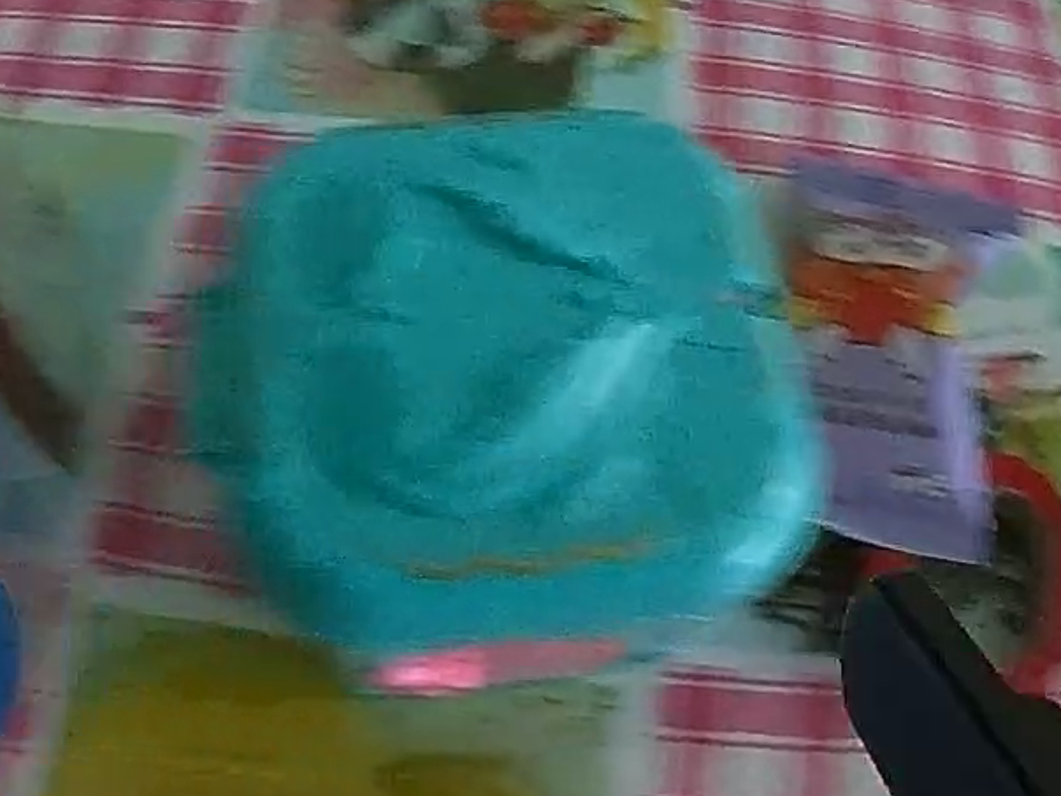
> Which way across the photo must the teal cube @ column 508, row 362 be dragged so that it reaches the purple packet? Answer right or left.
right
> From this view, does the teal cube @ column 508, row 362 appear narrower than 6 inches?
yes
